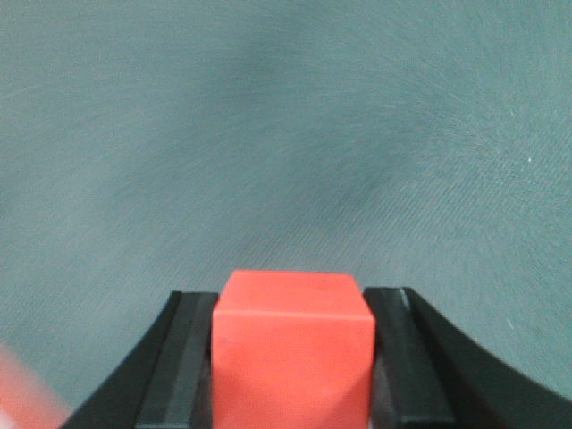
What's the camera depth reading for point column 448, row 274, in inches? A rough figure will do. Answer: 10
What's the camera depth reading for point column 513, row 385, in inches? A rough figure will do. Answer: 3
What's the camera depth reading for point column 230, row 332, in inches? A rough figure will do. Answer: 4
